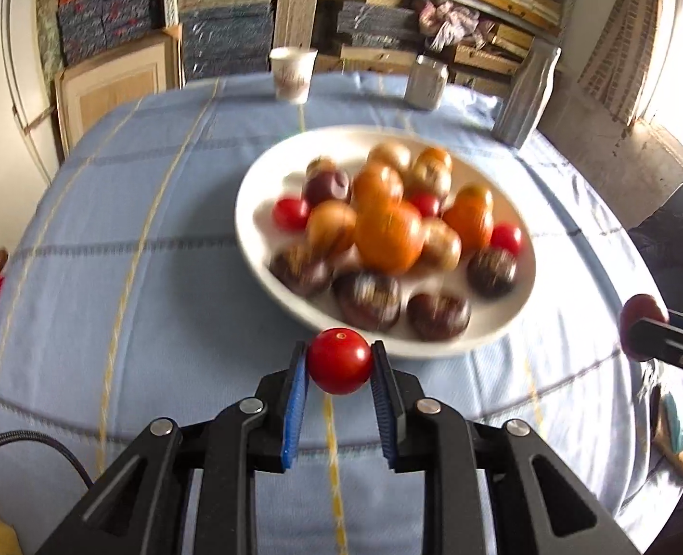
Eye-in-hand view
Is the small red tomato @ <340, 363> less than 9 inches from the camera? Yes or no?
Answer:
Yes
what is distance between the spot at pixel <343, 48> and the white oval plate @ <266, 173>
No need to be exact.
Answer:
About 45 inches
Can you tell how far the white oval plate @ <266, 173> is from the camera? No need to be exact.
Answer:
About 10 inches
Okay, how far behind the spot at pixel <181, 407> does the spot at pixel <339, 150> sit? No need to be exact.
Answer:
About 5 inches
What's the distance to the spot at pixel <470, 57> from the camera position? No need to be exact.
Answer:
About 37 inches
